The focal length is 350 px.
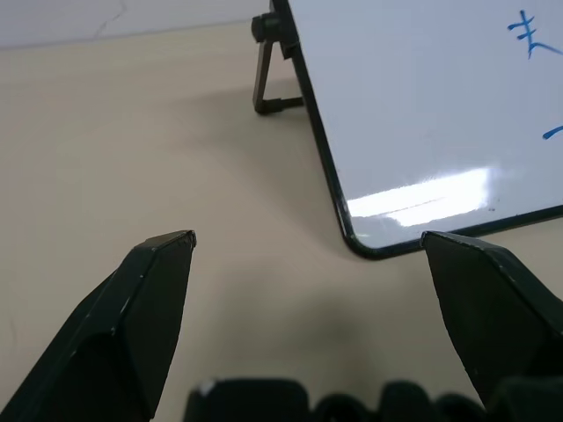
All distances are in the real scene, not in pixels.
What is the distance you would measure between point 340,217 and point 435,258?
0.214 feet

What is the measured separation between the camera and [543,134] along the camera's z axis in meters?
0.17

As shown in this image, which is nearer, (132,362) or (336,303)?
(132,362)

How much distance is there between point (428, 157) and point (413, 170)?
0.01m

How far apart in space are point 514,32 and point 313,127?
5.02 inches

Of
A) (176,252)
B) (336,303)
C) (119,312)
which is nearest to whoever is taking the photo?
(119,312)

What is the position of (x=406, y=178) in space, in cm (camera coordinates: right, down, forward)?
(6.0, -1.7, 16.4)

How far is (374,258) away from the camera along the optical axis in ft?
0.52

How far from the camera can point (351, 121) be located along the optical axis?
17.1 cm

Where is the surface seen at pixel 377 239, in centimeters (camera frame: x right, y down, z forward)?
(4.4, 1.2, 15.6)

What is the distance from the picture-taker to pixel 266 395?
54 mm

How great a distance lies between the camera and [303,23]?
0.18m

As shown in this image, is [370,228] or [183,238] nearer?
[183,238]

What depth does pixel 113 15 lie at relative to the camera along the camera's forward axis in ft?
1.30

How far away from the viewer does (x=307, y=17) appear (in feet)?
0.61

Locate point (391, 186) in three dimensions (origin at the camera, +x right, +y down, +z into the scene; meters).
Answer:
(0.052, -0.012, 0.163)

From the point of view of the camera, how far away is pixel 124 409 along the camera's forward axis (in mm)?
65

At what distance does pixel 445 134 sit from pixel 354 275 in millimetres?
85

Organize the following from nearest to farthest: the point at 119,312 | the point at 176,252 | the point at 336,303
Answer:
the point at 119,312, the point at 176,252, the point at 336,303

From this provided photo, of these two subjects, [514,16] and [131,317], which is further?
[514,16]

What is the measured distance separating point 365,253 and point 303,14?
13.2 centimetres

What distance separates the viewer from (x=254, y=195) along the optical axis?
0.638 ft

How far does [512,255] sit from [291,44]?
0.502 ft
